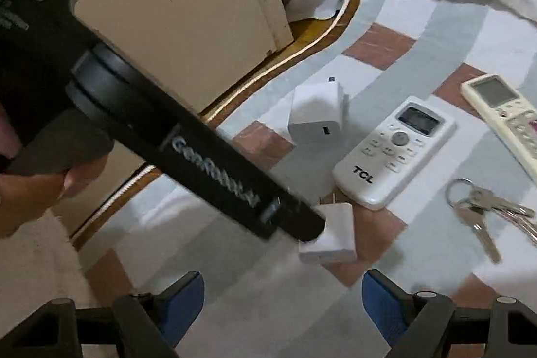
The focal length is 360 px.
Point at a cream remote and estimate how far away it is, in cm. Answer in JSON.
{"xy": [525, 132], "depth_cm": 26.7}
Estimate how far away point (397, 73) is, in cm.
36.9
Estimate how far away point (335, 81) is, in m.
0.349
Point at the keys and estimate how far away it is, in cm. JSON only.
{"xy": [498, 203], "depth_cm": 25.8}
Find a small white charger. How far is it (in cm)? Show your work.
Location: (335, 243)
Endpoints: (323, 204), (328, 264)
Size in the image = √((328 − 323)² + (264 − 204)²) = 60 px
Real size ≈ 4.7 cm
Distance from the camera = focal length × real size ÷ size in the image = 360 × 4.7 ÷ 60 = 28.2 cm
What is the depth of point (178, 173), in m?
0.115
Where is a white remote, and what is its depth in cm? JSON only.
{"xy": [393, 156], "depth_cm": 29.6}
